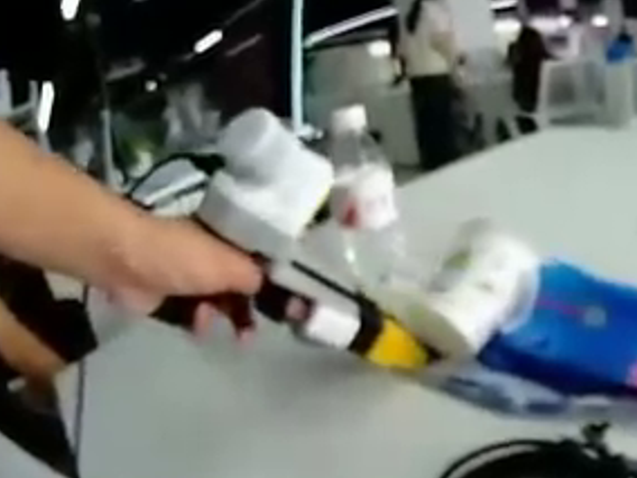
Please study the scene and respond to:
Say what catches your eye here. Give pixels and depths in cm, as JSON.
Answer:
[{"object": "tissue pack", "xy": [606, 337], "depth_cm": 24.3}, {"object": "cup", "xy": [472, 286], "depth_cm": 29.8}]

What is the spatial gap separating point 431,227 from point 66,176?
1.494ft

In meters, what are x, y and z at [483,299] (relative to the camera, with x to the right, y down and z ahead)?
(0.106, 0.039, 0.292)

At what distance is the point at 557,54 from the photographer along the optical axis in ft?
8.854

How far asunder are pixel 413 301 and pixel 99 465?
0.940ft

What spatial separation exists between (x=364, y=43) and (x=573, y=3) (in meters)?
2.799

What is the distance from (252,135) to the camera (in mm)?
264

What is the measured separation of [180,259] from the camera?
26.7cm

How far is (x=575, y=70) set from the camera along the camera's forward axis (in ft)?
7.938

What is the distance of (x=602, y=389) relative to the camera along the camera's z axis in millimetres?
228

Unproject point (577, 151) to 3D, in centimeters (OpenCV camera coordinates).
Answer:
(48.2, -18.2, 80.5)

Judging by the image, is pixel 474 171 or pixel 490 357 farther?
pixel 474 171

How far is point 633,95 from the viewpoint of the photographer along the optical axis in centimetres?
186.3

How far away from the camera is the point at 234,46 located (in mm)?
851

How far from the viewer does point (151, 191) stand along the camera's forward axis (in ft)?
2.071

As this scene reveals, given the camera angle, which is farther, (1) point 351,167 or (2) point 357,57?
(2) point 357,57

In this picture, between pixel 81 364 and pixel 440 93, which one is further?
pixel 440 93

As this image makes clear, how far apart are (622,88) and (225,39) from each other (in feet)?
6.433
